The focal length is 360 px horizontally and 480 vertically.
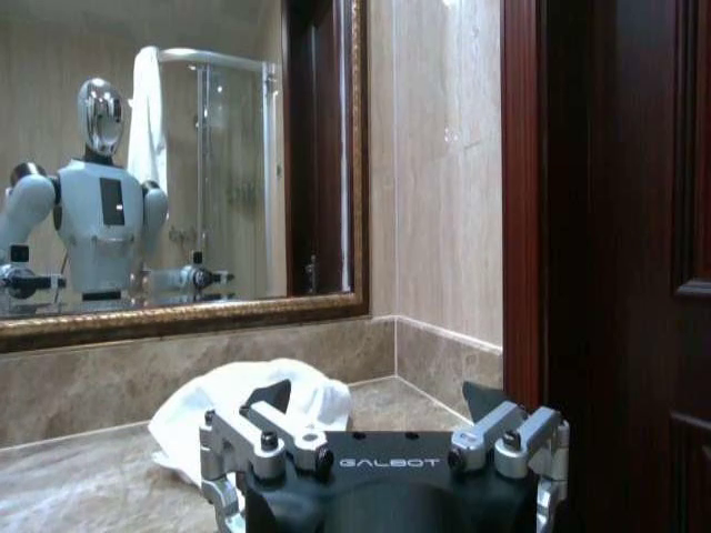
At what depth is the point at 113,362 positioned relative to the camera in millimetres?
650

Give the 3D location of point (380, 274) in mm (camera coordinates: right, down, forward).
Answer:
(50, 6, 908)

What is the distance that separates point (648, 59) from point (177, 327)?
83.3cm

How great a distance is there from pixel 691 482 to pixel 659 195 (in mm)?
279

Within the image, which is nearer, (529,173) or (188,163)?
(529,173)

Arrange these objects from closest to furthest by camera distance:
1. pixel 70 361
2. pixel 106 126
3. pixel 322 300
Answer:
pixel 70 361
pixel 322 300
pixel 106 126

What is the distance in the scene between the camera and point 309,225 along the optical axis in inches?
70.09

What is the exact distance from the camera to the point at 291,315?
2.608ft

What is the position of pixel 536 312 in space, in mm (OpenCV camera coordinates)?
(256, 45, 525)

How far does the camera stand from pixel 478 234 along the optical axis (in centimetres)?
65.4

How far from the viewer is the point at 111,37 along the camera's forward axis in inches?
40.42

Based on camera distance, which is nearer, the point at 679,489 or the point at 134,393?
the point at 679,489

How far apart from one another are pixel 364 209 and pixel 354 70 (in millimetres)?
245

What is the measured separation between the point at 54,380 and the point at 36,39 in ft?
3.03

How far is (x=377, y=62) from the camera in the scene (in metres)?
0.91

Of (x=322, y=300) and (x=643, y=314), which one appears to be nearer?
(x=643, y=314)

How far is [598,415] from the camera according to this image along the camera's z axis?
0.55 meters

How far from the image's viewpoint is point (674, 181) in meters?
0.47

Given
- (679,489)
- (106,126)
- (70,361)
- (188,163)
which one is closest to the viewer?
(679,489)

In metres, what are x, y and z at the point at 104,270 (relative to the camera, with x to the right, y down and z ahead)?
(-0.833, -0.003, 1.160)

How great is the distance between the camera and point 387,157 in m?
0.92

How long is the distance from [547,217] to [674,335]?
0.19m

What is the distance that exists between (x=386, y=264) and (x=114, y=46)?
902 mm
